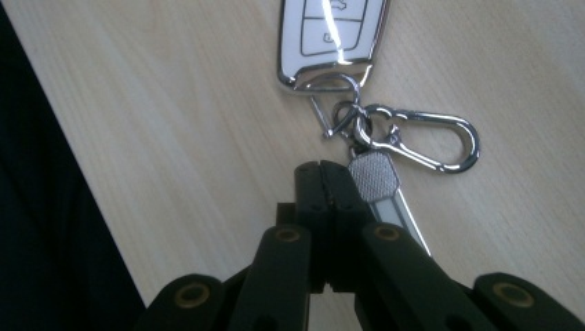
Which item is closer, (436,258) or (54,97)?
(436,258)

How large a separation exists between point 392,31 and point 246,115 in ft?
0.227

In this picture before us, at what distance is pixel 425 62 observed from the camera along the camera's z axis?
0.387 feet

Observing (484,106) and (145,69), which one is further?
(145,69)

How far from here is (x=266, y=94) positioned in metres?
0.129

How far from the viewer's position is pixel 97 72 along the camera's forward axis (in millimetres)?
144

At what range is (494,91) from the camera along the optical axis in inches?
4.47

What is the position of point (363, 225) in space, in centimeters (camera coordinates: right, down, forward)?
(1.8, 1.5, 7.5)

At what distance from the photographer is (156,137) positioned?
0.451ft

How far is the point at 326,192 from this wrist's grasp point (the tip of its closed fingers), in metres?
0.029

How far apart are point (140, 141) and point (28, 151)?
0.067 meters

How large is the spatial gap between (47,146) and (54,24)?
0.062 metres

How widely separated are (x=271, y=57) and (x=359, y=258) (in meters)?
0.093

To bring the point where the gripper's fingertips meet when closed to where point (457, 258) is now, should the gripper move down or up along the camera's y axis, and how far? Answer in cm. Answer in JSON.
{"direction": "down", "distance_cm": 2.9}

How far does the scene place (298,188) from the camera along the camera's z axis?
0.282ft

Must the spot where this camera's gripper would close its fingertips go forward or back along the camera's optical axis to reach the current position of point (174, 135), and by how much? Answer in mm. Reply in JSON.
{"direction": "forward", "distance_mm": 24}

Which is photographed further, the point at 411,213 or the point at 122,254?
the point at 122,254

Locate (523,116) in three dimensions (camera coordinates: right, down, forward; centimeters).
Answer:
(8.7, -1.8, 11.2)

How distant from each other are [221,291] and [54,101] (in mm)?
150

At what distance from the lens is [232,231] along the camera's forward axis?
130 millimetres

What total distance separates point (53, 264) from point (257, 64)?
144 millimetres

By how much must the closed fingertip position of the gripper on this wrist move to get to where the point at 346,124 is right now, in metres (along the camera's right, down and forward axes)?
(0.013, -0.023, 0.006)

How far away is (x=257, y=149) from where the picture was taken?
12.9 cm

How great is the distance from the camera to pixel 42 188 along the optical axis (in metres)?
0.152

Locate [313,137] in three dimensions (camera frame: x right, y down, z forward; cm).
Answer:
(0.9, -1.2, 12.5)
